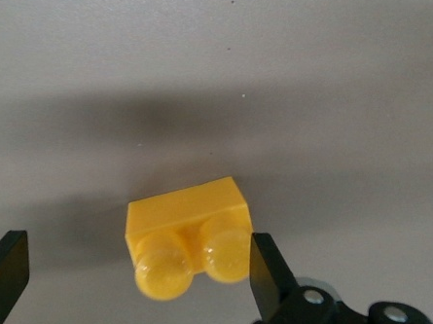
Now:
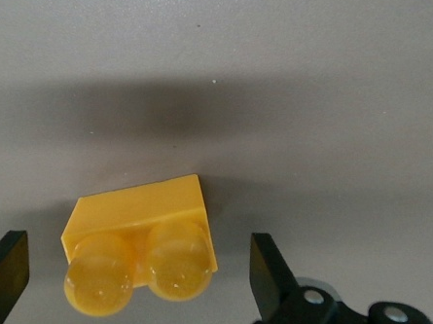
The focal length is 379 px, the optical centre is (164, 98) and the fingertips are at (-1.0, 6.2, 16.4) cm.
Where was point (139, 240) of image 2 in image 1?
[193, 234]
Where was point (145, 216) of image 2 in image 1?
[194, 213]
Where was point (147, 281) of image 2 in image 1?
[204, 268]
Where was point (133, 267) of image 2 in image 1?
[192, 256]
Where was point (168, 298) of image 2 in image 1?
[223, 281]
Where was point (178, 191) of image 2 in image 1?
[219, 191]
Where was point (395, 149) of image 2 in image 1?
[400, 146]
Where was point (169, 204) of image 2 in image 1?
[214, 203]
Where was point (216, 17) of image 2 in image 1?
[243, 39]
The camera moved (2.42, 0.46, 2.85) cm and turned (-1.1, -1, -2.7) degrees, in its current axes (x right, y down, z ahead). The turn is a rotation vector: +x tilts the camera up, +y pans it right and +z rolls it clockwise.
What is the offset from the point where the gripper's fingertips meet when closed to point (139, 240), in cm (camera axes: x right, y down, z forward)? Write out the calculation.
In image 1: (193, 234)
Lens distortion: small
Corrected for the turn = (193, 234) rotated by (1.1, 1, 2.7) degrees = (193, 227)
Parallax in x = 193 - 139 = 54 px
Pixels from centre = 193 - 164 = 29 px
Depth = (focal length * move right - pixels from centre * move ahead) / parallax = (379 * 2.42 - 29 * 2.85) / 54 = (917.18 - 82.65) / 54 = 834.53 / 54 = 15.5 cm
Right of the camera = (x - centre x) * depth / focal length = (139 - 164) * 15.5 / 379 = -1.0 cm
Down from the camera = (y - centre y) * depth / focal length = (240 - 98) * 15.5 / 379 = 5.8 cm
Offset = (right, down, depth) - fingertips = (-1.0, 5.8, 15.5) - (-1.0, 6.2, 16.4) = (0.0, -0.4, -0.9) cm
Would the fingertips close on that exact spot? yes
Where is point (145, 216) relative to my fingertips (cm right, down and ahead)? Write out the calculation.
In image 1: (194, 213)
Lens distortion: small
Corrected for the turn = (194, 213) rotated by (1.1, 1, 2.7) degrees = (195, 207)
Parallax in x = 195 - 145 = 50 px
Pixels from centre = 195 - 164 = 31 px
Depth = (focal length * move right - pixels from centre * move ahead) / parallax = (379 * 2.42 - 31 * 2.85) / 50 = (917.18 - 88.35) / 50 = 828.83 / 50 = 16.6 cm
Right of the camera = (x - centre x) * depth / focal length = (145 - 164) * 16.6 / 379 = -0.8 cm
Down from the camera = (y - centre y) * depth / focal length = (216 - 98) * 16.6 / 379 = 5.2 cm
Offset = (right, down, depth) - fingertips = (-0.8, 5.2, 16.6) - (-1.0, 6.2, 16.4) = (0.2, -1.0, 0.2) cm
Would the fingertips close on that exact spot? maybe
